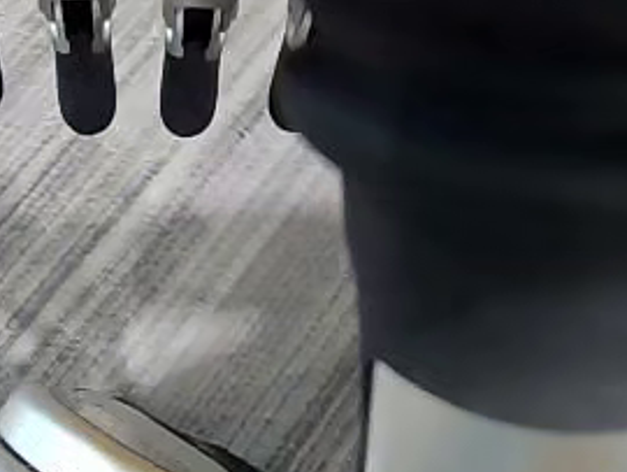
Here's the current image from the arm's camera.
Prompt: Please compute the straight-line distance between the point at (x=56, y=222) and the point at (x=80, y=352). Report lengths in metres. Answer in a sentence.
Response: Going straight from the point at (x=56, y=222) to the point at (x=80, y=352) covers 0.096 m.

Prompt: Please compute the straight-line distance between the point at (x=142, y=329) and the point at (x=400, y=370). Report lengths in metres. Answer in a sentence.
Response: Going straight from the point at (x=142, y=329) to the point at (x=400, y=370) covers 0.429 m.

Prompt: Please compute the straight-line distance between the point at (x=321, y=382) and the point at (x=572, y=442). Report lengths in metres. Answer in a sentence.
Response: Going straight from the point at (x=321, y=382) to the point at (x=572, y=442) covers 0.450 m.

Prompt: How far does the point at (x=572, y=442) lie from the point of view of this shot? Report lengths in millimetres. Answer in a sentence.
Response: The camera is separated from the point at (x=572, y=442) by 68 mm.

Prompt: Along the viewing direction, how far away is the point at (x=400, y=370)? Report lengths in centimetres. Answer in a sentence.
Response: From the viewpoint of this photo, the point at (x=400, y=370) is 7.3 cm away.

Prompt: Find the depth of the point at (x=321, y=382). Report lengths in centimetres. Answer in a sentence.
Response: Measured from the camera, the point at (x=321, y=382) is 50.9 cm away.

